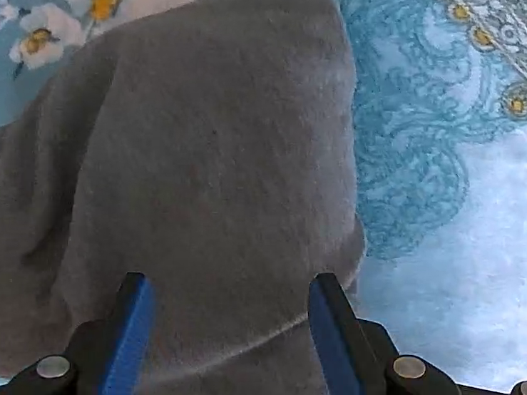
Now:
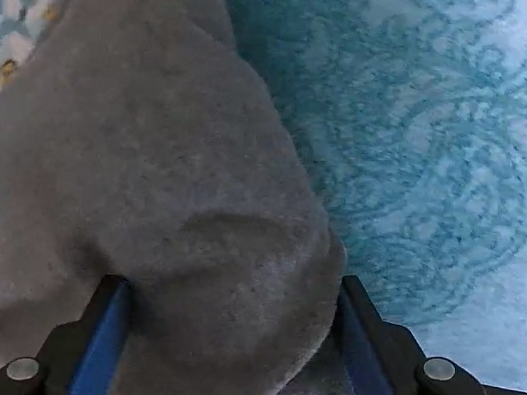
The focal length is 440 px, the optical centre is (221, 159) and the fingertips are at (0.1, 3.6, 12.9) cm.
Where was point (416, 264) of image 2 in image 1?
[391, 220]
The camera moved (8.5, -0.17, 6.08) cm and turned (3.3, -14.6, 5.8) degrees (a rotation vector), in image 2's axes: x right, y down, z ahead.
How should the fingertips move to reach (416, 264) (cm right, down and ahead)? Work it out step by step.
In image 1: (391, 220)
Lens distortion: noticeable, but triangulation still works here
Without the rotation = (391, 220) rotated by (-3.3, 14.6, -5.8) degrees = (548, 231)
Parallax in x = 548 - 416 = 132 px
Pixels from centre = 548 - 221 = 327 px
Depth = (focal length × move right - pixels from centre × move ahead) / parallax = (440 × 8.5 - 327 × 6.08) / 132 = (3740 - 1988.16) / 132 = 1751.84 / 132 = 13.3 cm
Right of the camera ≈ 6.5 cm
Down from the camera ≈ 3.5 cm
Offset = (right, down, depth) - fingertips = (6.5, 3.5, 13.3) - (0.1, 3.6, 12.9) = (6.4, -0.1, 0.4) cm
Between the fingers? no
